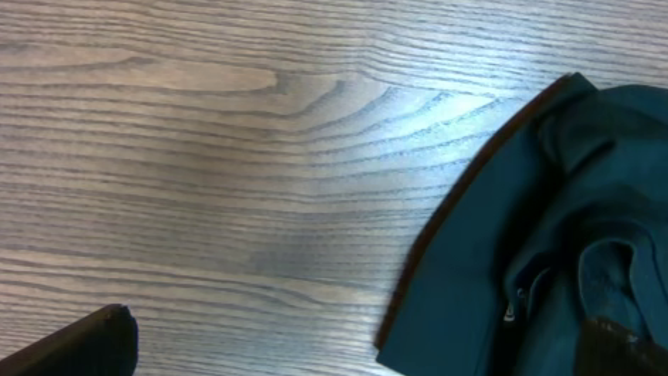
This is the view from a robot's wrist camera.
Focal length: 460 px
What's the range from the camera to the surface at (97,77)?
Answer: 0.28 m.
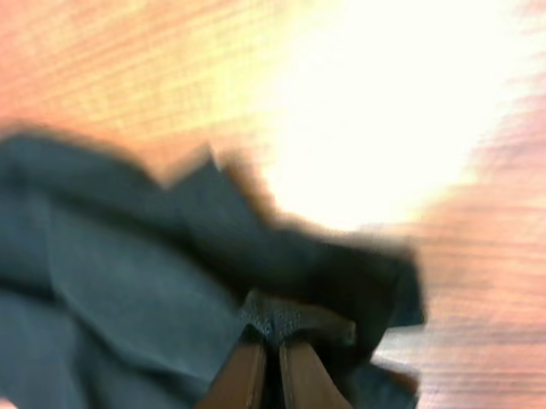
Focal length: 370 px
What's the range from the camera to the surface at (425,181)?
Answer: 0.17 m.
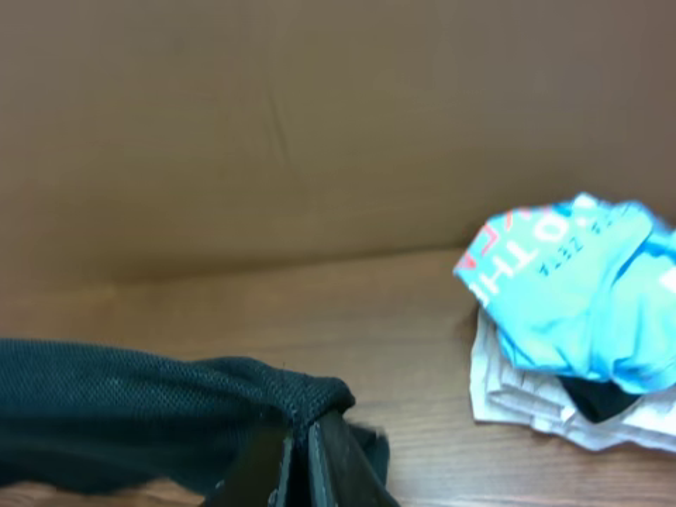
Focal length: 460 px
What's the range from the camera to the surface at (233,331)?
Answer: 0.75 m.
